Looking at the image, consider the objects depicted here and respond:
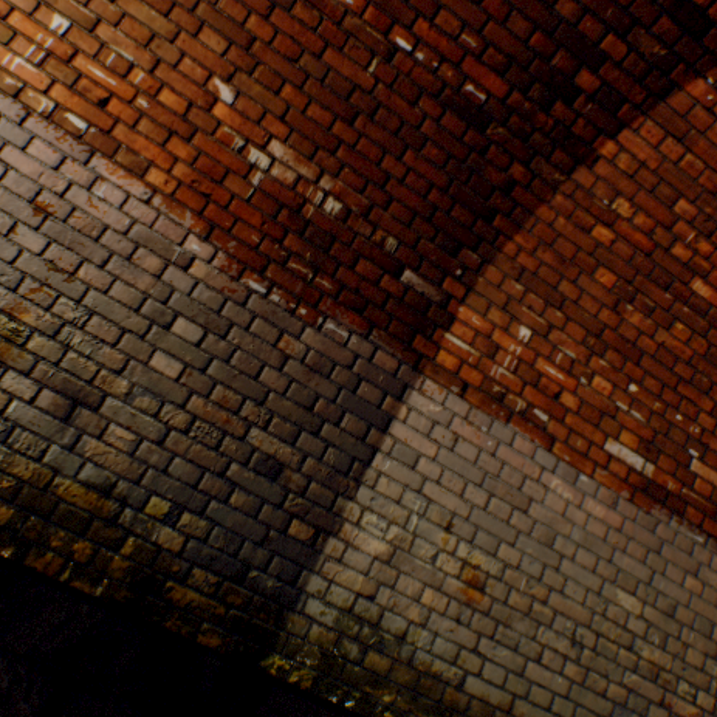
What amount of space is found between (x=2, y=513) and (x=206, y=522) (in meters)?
0.82

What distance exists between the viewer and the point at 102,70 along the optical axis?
2.15 metres

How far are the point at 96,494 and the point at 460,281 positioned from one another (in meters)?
2.08

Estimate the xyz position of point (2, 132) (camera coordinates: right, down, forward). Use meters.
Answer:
(-1.57, -1.00, 2.00)

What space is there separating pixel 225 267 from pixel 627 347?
2414 millimetres

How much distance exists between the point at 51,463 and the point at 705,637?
3.74 metres

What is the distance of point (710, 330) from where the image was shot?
10.7 feet

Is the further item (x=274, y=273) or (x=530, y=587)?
(x=530, y=587)

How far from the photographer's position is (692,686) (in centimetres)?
317

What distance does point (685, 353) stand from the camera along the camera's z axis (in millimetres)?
3245

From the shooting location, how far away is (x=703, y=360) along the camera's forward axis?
129 inches

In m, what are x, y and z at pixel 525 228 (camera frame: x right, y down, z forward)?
(0.93, -0.74, 2.87)

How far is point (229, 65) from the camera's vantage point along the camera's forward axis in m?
2.34

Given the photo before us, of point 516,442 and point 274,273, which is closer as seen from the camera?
point 274,273

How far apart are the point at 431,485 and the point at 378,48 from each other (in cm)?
227

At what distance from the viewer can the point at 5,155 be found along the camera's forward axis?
2.00m

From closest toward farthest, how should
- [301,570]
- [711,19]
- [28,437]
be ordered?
[28,437] < [301,570] < [711,19]

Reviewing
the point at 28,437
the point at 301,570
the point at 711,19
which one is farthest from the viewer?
the point at 711,19

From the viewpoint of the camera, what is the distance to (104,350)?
82.8 inches

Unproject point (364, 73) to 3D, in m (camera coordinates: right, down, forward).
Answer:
(0.03, -1.48, 2.51)

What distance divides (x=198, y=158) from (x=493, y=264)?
1.67m

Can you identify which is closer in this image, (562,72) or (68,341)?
(68,341)

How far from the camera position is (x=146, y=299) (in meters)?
2.18
